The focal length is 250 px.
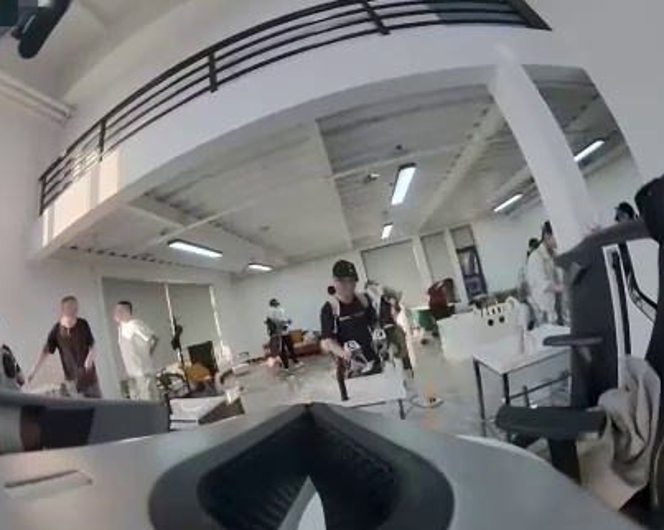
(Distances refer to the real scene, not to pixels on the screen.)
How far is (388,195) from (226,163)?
277.9 centimetres

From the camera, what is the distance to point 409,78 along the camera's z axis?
4.740ft

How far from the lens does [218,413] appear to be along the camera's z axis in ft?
5.352

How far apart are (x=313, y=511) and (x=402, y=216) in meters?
4.874

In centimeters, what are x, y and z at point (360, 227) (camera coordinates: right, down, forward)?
(53.6, -70.9, 473.0)

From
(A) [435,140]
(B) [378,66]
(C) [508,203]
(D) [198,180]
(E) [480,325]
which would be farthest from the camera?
(C) [508,203]

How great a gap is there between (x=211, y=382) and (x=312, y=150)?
442.0cm

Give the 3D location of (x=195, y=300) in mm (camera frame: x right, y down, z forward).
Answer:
(-2878, 722, 4753)

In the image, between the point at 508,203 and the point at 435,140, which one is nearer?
the point at 435,140

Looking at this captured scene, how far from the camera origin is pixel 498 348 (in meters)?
1.518

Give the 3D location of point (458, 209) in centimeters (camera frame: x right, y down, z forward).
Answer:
(277.8, -122.9, 515.9)

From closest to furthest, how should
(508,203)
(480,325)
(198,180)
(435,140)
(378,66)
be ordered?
(378,66)
(198,180)
(435,140)
(480,325)
(508,203)

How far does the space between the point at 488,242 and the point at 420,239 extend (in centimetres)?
139.0

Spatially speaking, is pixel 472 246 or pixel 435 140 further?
pixel 472 246

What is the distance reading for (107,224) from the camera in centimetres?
246.0

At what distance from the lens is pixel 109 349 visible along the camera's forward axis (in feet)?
9.613

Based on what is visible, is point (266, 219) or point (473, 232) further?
point (473, 232)

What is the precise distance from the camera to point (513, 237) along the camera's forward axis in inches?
180.15

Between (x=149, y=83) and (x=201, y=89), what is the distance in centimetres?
82.8

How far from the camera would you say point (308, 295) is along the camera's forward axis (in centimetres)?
475.3

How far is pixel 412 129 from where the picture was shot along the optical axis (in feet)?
8.177

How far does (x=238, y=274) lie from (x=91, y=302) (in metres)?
2.787

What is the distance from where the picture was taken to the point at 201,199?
2.777 m
